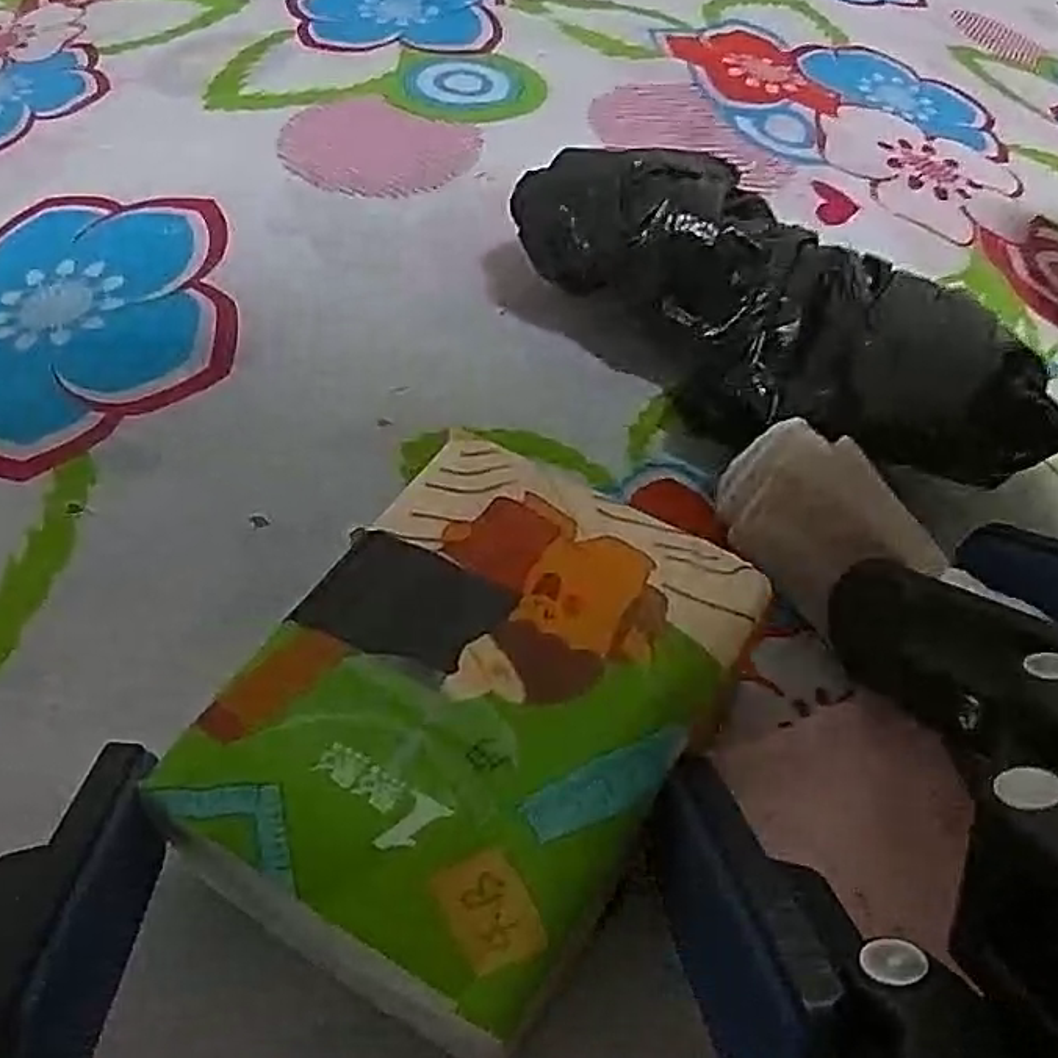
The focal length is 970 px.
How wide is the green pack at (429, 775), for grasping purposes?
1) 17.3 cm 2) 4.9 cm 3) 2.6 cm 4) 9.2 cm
2)
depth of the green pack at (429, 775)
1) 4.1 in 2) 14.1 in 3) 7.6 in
1)
